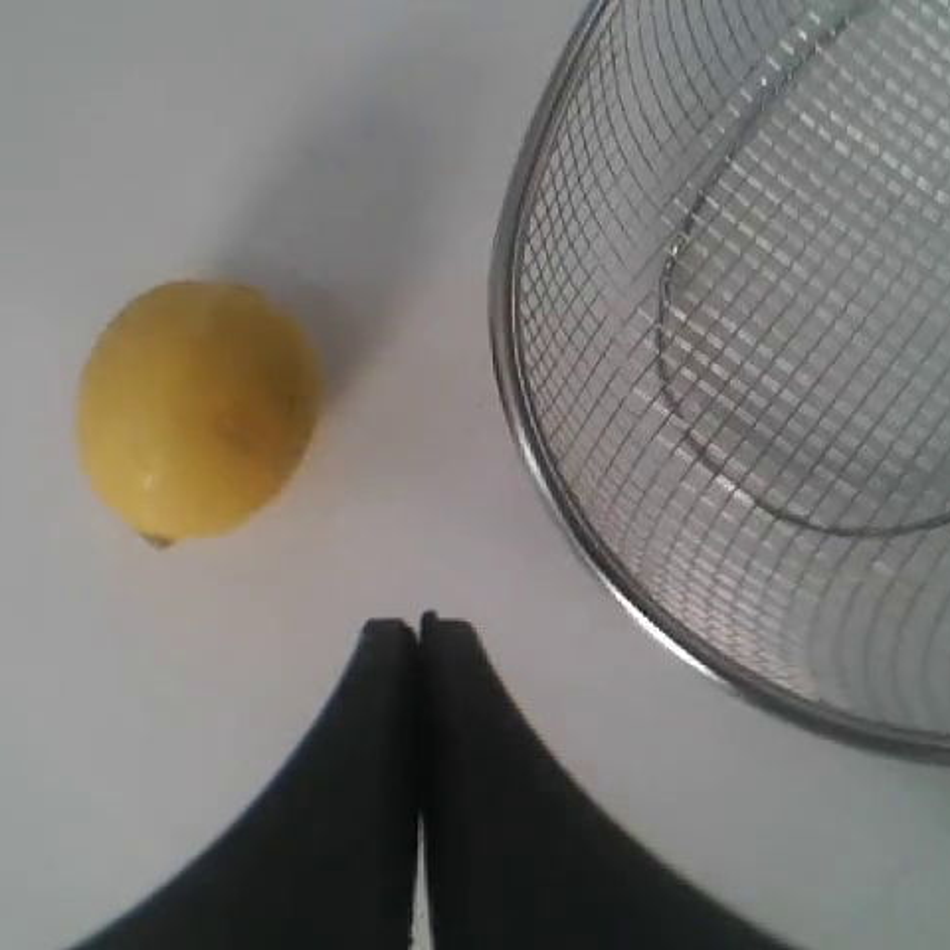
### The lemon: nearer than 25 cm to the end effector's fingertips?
yes

